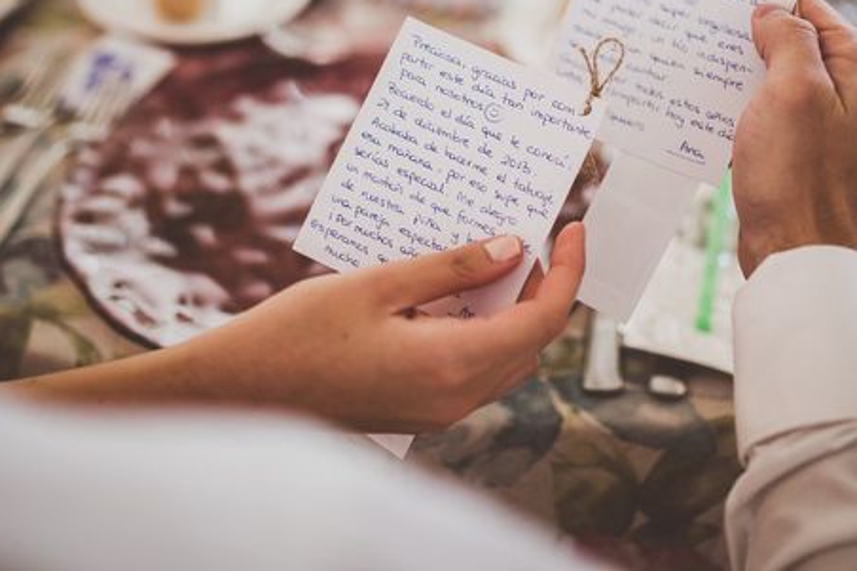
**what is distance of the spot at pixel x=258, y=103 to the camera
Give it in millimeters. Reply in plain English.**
In camera coordinates, the spot at pixel x=258, y=103 has a depth of 991 millimeters.

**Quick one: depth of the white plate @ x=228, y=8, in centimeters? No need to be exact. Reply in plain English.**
Looking through the camera, the white plate @ x=228, y=8 is about 110 centimeters away.

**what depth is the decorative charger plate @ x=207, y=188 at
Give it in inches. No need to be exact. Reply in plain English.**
In this image, the depth of the decorative charger plate @ x=207, y=188 is roughly 36 inches.

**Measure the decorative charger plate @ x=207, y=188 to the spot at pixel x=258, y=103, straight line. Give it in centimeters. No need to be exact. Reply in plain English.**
As the crow flies, the decorative charger plate @ x=207, y=188 to the spot at pixel x=258, y=103 is 9 centimeters.

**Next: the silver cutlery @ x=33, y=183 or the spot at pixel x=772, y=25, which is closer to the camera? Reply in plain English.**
Weighing the silver cutlery @ x=33, y=183 against the spot at pixel x=772, y=25 for camera distance, the nearer is the spot at pixel x=772, y=25.

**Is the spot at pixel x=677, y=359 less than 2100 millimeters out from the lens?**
yep

